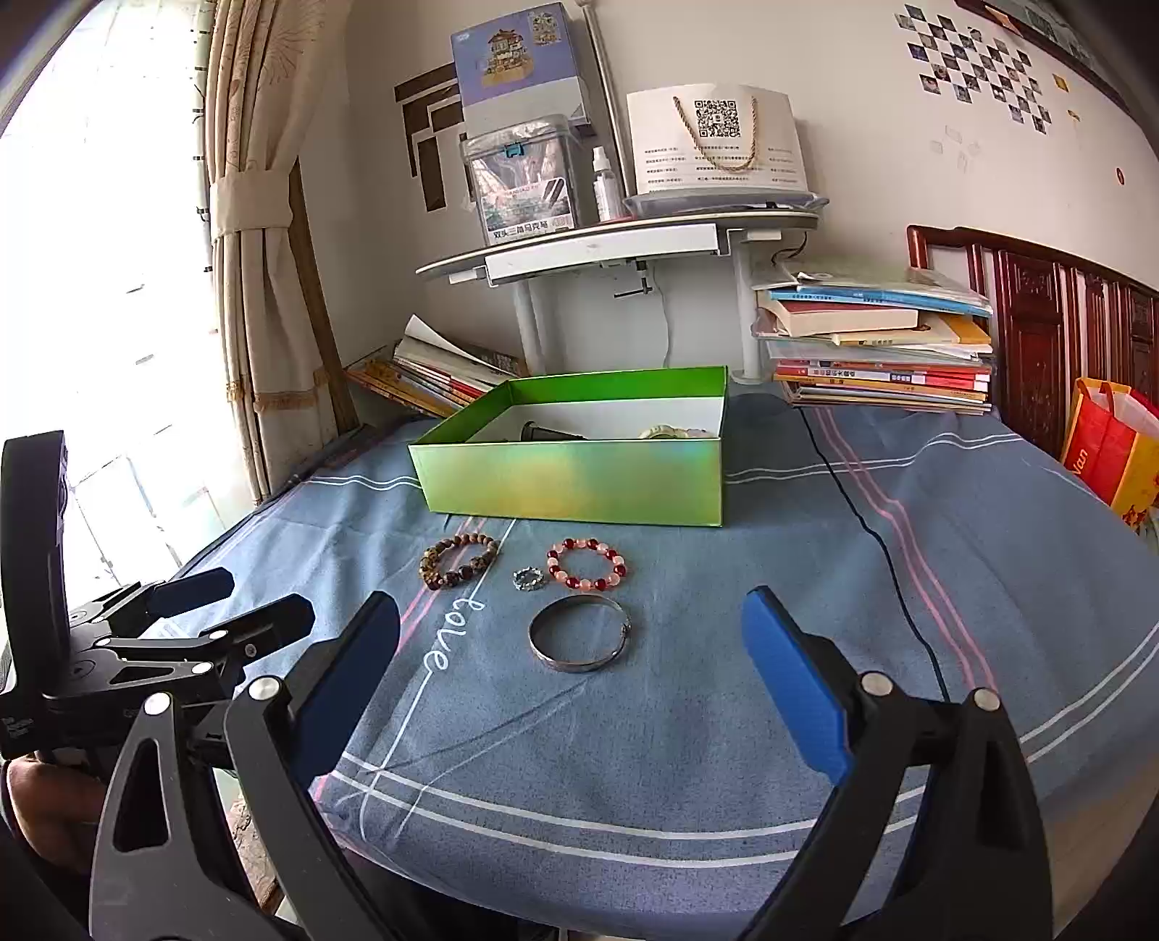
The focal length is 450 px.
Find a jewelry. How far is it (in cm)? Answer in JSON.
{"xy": [557, 550], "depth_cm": 33.4}
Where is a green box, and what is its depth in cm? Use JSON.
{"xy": [472, 462], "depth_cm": 37.4}
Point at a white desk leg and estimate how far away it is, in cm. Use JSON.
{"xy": [525, 308], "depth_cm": 67.1}
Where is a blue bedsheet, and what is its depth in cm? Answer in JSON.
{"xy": [645, 795], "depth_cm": 15.5}
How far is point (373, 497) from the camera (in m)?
0.47
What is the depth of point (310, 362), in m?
0.57
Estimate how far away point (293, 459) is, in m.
0.58
